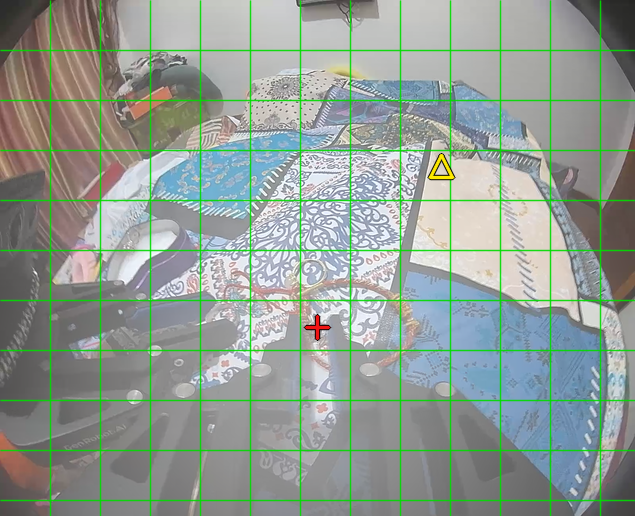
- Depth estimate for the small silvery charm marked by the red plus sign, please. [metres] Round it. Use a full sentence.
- Seen from the camera, the small silvery charm marked by the red plus sign lies at a depth of 0.13 m.
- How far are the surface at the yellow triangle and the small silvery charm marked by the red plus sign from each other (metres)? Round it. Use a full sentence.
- Between the surface at the yellow triangle and the small silvery charm marked by the red plus sign, the distance is 0.21 m.
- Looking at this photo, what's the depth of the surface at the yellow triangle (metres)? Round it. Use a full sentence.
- The estimated depth of the surface at the yellow triangle from the camera is 0.21 m.
